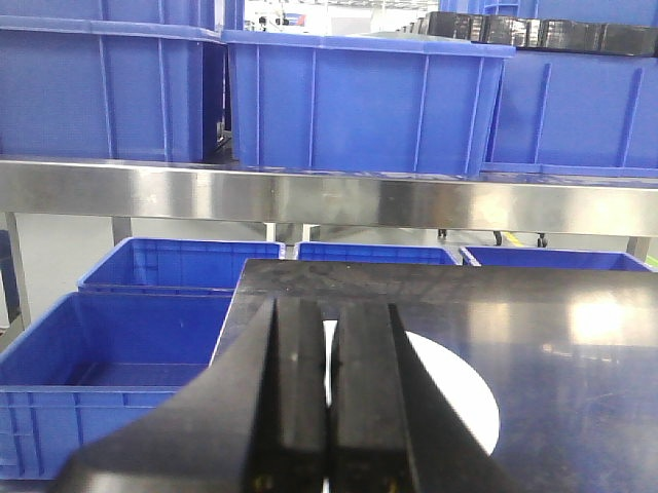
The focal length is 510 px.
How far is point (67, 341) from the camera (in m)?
1.080
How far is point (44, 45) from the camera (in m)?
0.580
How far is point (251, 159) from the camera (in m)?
0.610
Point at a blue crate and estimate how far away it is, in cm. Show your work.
Position in the image: (93, 87)
Edge pixels: (106, 157), (113, 22)
Apparent size = √((113 − 106)² + (157 − 22)²) = 135 px
Physical size ≈ 15.6 cm
Distance from the camera = focal length × physical size / apparent size = 510 × 15.6 / 135 = 58.9 cm
